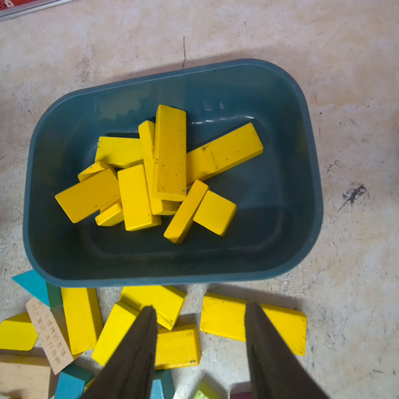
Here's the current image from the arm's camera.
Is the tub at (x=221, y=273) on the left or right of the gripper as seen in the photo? right
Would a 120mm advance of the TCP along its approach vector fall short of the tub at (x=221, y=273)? nope
